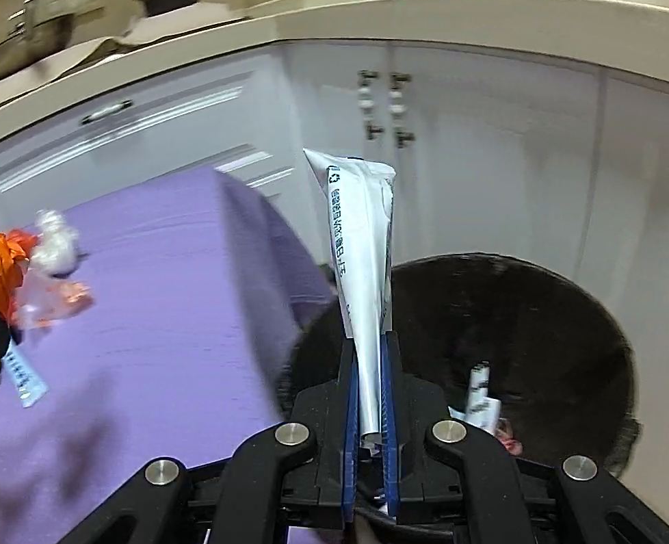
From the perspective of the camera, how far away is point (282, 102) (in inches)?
36.73

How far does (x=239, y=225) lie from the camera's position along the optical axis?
0.445 m

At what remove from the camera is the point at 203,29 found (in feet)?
2.542

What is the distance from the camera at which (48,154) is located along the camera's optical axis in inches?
28.00

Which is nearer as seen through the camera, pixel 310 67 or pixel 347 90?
pixel 347 90

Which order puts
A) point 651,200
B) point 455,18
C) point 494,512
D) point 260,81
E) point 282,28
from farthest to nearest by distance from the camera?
point 260,81
point 282,28
point 455,18
point 651,200
point 494,512

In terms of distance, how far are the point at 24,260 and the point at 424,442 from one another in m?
0.449

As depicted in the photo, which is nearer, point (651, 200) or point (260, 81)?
point (651, 200)

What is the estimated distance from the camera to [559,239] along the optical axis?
1.454 ft

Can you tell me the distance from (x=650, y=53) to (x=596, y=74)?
0.082 m

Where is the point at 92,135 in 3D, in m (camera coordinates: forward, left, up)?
(0.745, 0.516, 0.277)

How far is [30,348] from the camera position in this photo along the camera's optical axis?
0.884 ft

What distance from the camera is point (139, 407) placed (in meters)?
0.216

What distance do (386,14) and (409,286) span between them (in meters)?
0.373

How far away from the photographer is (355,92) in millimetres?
688

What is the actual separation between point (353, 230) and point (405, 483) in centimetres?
8.4

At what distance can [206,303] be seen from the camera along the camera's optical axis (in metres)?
0.288

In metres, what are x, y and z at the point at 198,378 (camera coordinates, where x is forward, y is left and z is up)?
(0.231, 0.080, -0.062)

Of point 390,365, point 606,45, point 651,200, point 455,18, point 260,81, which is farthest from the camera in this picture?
point 260,81

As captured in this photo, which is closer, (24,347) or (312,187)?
(24,347)

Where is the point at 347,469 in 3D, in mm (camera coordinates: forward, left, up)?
(73, -2, -37)

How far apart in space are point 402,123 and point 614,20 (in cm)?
38.5

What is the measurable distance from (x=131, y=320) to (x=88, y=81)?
671 mm
